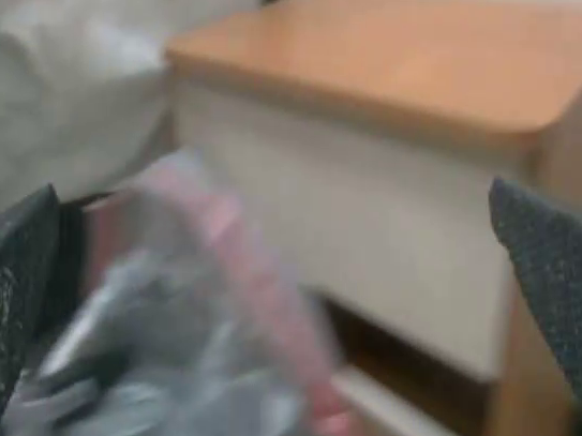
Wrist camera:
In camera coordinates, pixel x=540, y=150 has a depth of 0.36m.
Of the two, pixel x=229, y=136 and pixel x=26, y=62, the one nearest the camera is pixel x=26, y=62.
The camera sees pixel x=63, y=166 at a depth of 0.56m.
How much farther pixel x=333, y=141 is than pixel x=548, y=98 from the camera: 0.07m.
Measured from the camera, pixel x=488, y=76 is 0.43m away.
